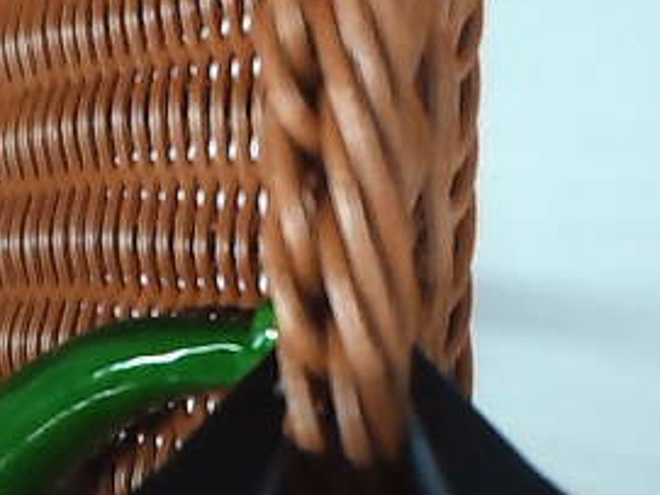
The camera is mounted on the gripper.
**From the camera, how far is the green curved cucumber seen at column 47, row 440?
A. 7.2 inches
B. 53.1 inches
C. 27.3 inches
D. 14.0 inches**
A. 7.2 inches

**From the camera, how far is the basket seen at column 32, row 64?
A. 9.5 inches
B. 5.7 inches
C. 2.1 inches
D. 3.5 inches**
A. 9.5 inches

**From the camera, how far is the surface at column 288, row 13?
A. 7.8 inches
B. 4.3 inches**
B. 4.3 inches

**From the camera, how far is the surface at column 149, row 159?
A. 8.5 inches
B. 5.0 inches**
A. 8.5 inches

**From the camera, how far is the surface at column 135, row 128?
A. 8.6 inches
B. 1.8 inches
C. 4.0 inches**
A. 8.6 inches

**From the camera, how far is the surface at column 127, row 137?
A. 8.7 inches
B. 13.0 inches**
A. 8.7 inches

